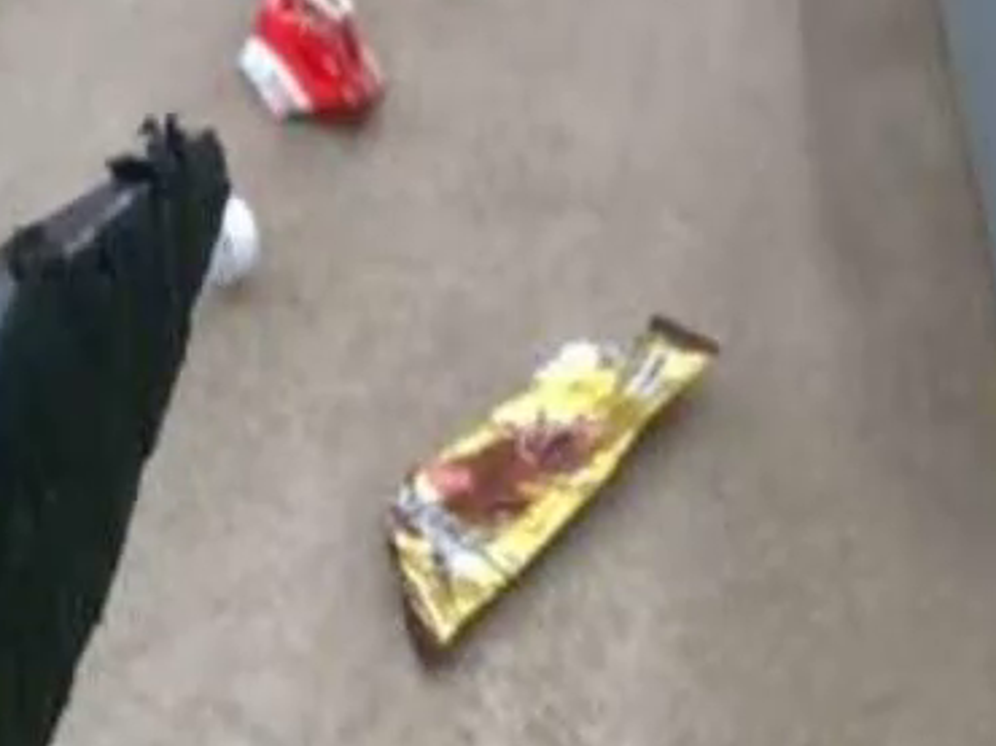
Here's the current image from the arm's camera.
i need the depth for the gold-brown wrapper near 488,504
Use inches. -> 25.4 inches
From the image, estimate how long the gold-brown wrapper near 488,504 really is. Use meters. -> 0.199 meters
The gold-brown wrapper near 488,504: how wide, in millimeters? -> 67 millimeters
